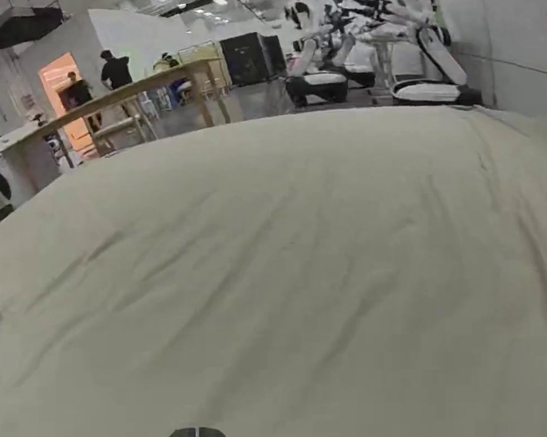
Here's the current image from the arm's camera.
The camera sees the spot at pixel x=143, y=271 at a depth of 33.3 centimetres.
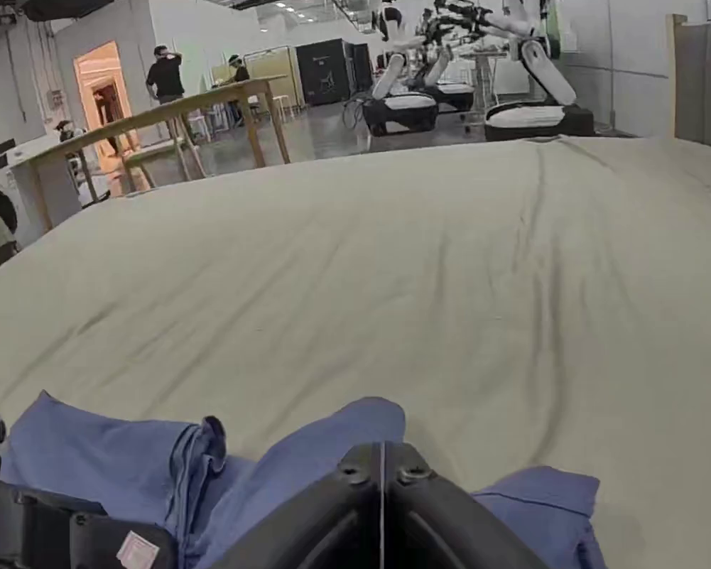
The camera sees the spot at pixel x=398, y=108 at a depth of 347.4 centimetres.
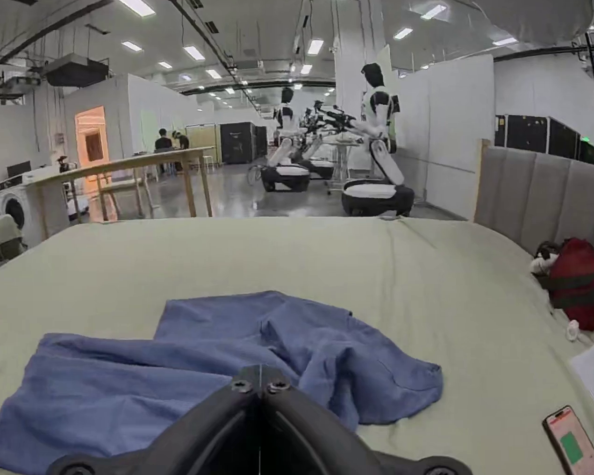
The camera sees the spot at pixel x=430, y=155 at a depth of 292.1 centimetres.
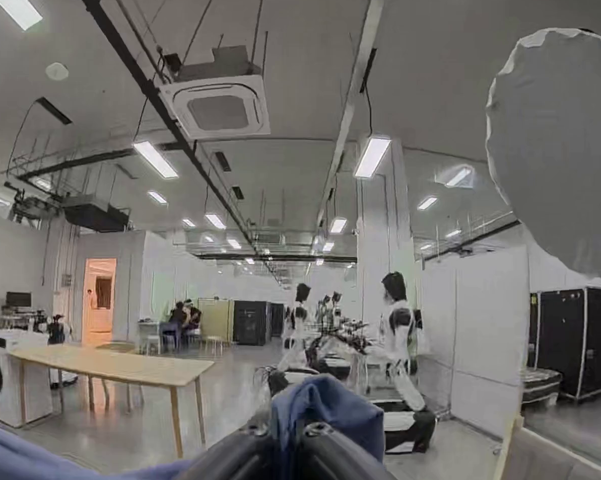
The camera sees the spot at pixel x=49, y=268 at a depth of 545.8 centimetres.
